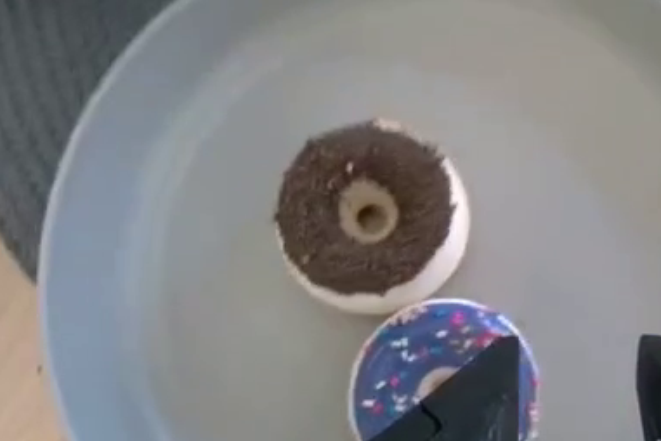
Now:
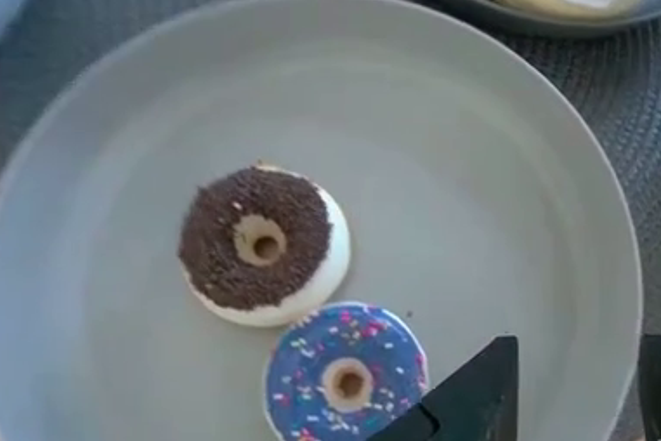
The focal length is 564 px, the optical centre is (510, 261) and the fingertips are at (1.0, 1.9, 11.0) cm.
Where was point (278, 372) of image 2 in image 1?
[370, 374]
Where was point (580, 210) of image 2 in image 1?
out of view
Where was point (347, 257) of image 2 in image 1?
[463, 247]
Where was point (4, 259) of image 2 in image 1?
[79, 213]
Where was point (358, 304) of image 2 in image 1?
[471, 304]
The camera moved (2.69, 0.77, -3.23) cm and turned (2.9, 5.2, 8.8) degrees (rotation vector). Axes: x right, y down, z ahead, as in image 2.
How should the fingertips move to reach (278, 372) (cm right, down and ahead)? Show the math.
Match in image 1: (370, 374)
Lens distortion: small
With the camera's turn undone = (370, 374) rotated by (-2.9, -5.2, -8.8) degrees = (334, 432)
Parallax in y = 432 - 372 = 60 px
Pixels from centre = 432 - 261 = 171 px
Depth = (focal length * move down - pixels from centre * move ahead) / parallax = (564 * 0.77 - 171 * (-3.23)) / 60 = (434.28 - (-552.33)) / 60 = 986.61 / 60 = 16.4 cm
Right of the camera = (x - centre x) * depth / focal length = (278 - 510) * 16.4 / 564 = -6.7 cm
Down from the camera = (y - centre y) * depth / focal length = (372 - 261) * 16.4 / 564 = 3.2 cm
Offset = (right, down, depth) - fingertips = (-6.7, 3.2, 16.4) - (1.0, 1.9, 11.0) = (-7.7, 1.3, 5.4) cm
Would the fingertips close on that exact spot? no
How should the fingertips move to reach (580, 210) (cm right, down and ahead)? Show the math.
Match in image 1: out of view, so can't triangulate
Depth: about 21.5 cm
Right of the camera = (x - centre x) * depth / focal length = (580 - 510) * 21.5 / 564 = 2.7 cm
Down from the camera = (y - centre y) * depth / focal length = (210 - 261) * 21.5 / 564 = -1.9 cm
Offset = (right, down, depth) - fingertips = (2.7, -1.9, 21.5) - (1.0, 1.9, 11.0) = (1.7, -3.8, 10.5) cm
Would the fingertips close on that exact spot? no
